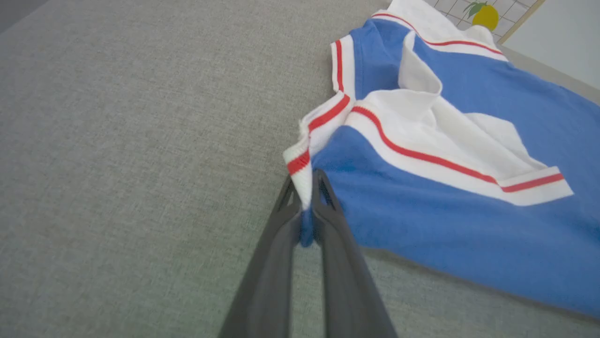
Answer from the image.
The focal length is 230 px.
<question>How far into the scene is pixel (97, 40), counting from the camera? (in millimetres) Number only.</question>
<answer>183</answer>
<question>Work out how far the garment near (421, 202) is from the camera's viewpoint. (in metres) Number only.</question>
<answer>0.134</answer>
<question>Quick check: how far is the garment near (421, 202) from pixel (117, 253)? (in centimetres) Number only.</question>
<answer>17.5</answer>
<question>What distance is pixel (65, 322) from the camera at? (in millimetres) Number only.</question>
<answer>105</answer>
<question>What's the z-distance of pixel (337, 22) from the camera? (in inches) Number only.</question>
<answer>9.4</answer>
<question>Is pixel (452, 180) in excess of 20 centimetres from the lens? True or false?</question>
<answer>False</answer>
